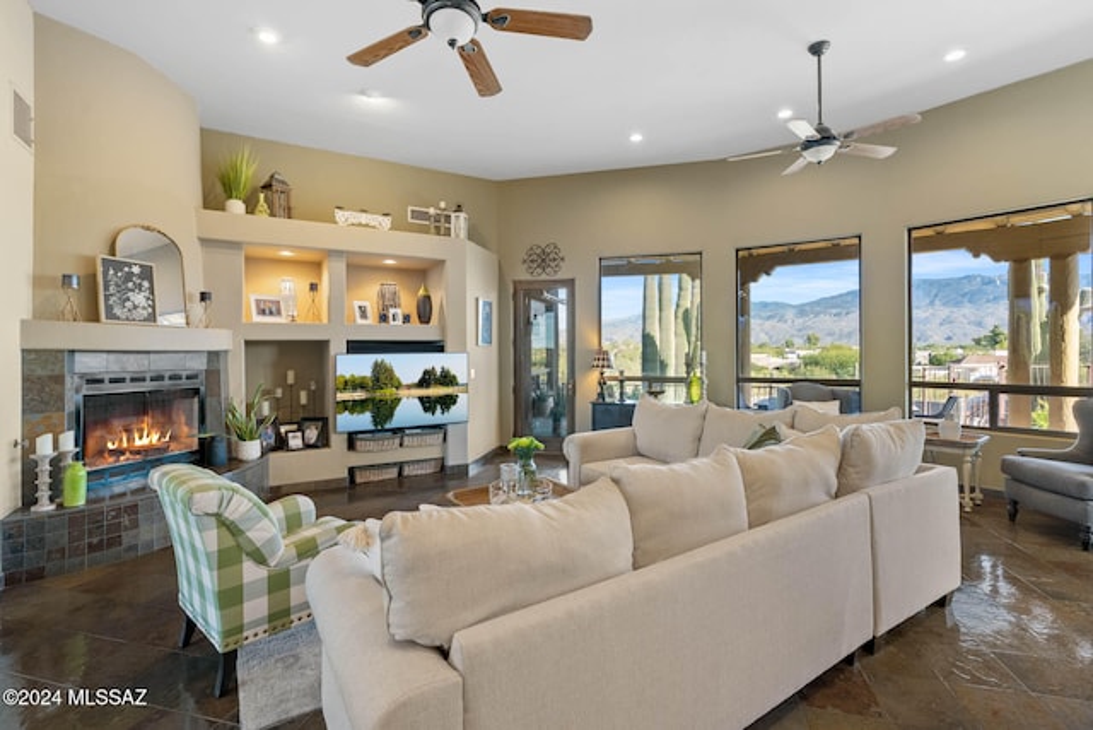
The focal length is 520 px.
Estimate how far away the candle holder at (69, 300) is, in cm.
361.7
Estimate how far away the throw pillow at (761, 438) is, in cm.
310.3
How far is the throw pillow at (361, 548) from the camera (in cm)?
159.3
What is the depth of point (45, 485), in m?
3.23
